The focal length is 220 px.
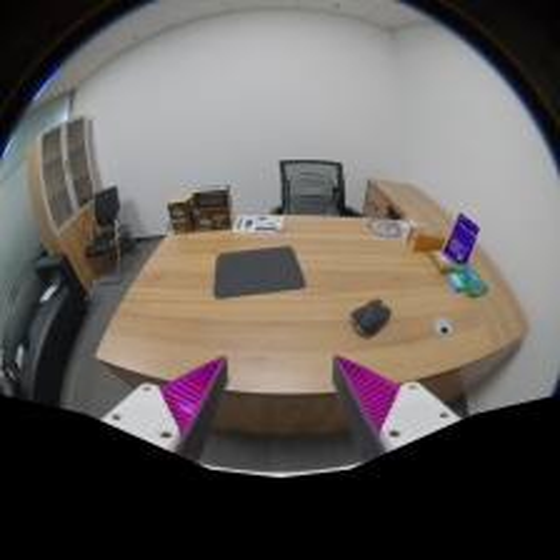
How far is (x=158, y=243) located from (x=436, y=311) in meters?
2.587

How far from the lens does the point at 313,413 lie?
0.525m

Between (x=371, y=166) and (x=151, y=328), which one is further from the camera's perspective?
(x=371, y=166)

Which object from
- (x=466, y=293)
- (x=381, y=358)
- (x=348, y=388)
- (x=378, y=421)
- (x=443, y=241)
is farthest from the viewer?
(x=443, y=241)

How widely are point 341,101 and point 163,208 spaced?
2.045 meters

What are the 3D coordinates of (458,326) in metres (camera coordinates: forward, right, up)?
(0.466, 0.524, -0.138)

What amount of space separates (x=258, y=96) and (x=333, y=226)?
144.9cm

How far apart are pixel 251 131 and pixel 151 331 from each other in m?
1.777

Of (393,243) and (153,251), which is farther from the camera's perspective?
(153,251)

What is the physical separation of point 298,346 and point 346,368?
33.8 cm

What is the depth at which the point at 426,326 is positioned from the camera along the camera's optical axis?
1.581ft

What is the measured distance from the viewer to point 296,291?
1.944 ft

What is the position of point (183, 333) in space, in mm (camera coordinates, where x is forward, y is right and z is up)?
(486, -235, -133)

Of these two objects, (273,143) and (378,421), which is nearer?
(378,421)

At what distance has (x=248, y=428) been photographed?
76.2 centimetres

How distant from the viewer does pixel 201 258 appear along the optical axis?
71.2 cm

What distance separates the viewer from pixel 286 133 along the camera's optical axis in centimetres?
158.4

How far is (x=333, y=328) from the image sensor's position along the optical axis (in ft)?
1.634

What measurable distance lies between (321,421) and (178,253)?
78.2 cm

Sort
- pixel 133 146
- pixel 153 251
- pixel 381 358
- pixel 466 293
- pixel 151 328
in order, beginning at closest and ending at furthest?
pixel 381 358, pixel 151 328, pixel 466 293, pixel 133 146, pixel 153 251

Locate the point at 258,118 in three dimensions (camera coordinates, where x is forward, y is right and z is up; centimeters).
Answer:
(148.5, -18.2, 136.3)

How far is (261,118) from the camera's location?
58.46 inches

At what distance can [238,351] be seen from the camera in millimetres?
457
